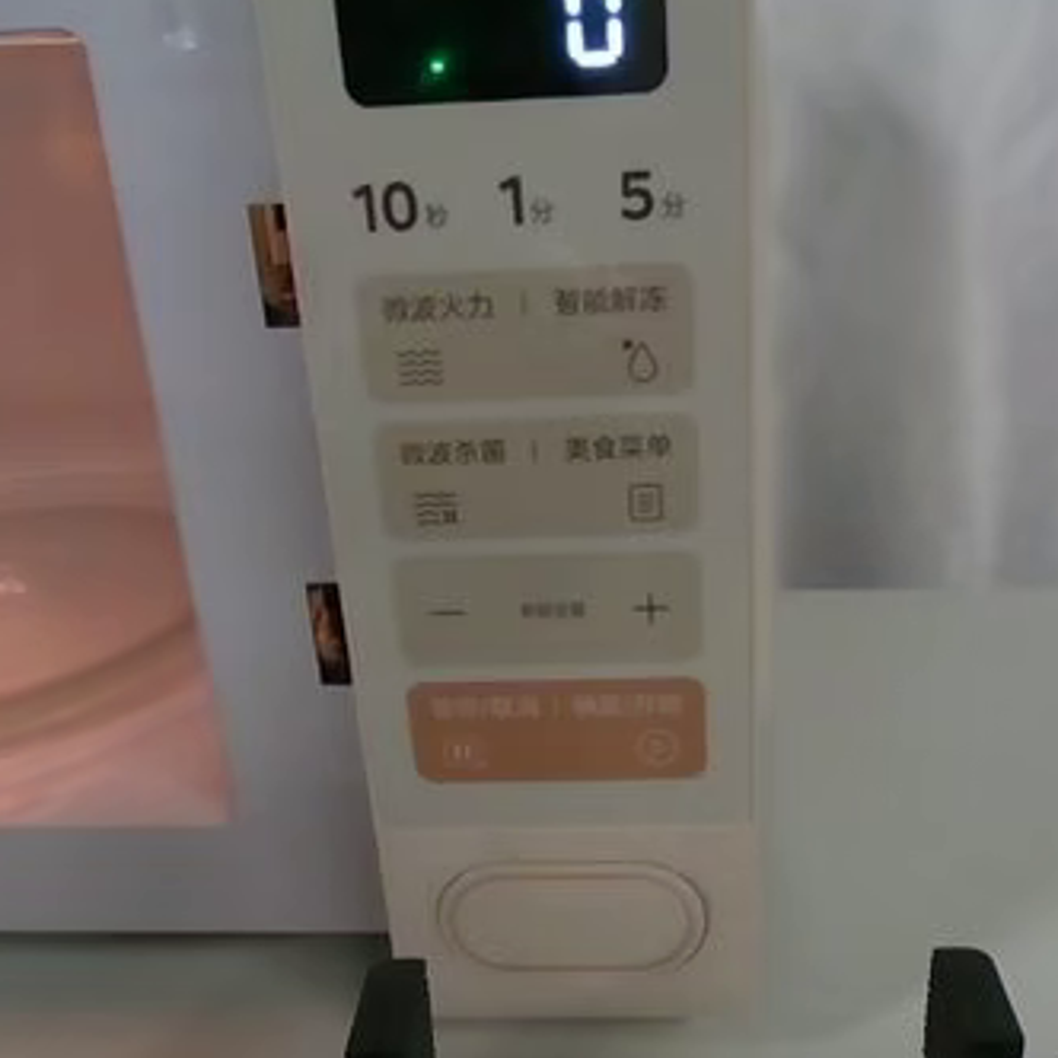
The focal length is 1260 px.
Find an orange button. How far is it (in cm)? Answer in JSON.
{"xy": [533, 728], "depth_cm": 25.1}
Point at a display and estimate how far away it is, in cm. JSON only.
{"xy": [533, 17], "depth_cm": 19.9}
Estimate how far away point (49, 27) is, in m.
0.20
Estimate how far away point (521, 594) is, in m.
0.24
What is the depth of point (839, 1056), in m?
0.29
